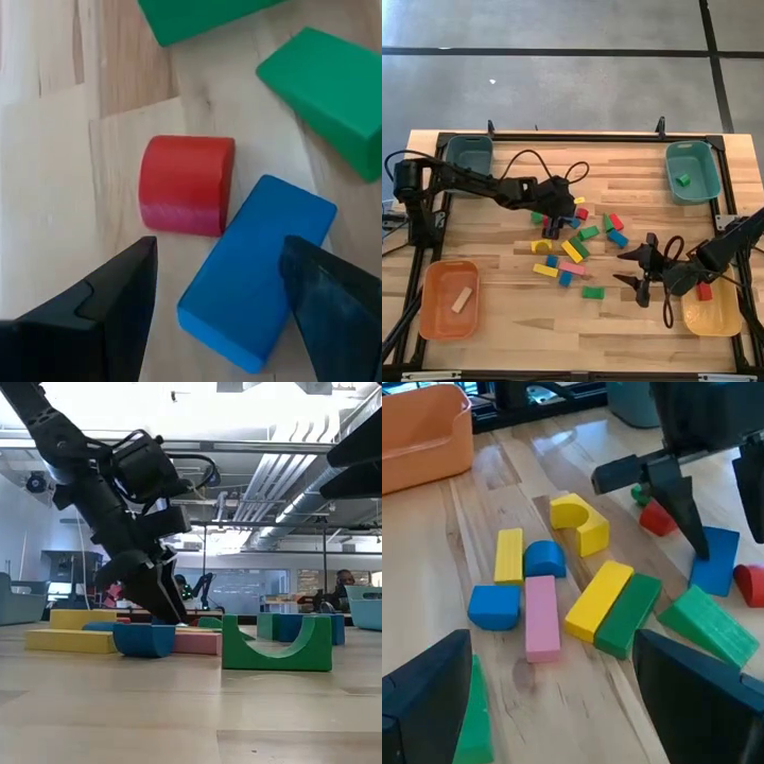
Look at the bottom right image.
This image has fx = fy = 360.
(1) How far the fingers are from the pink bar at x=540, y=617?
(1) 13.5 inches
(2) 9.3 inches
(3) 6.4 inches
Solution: 3
